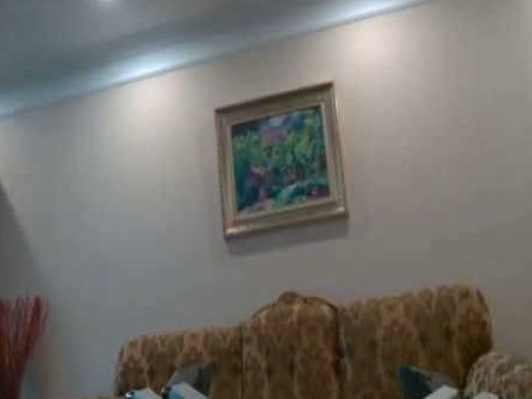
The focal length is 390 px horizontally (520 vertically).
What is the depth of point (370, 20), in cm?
249.8
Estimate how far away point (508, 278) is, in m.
2.201
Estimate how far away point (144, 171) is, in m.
2.636
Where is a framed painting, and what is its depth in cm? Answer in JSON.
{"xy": [281, 160], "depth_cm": 247.3}
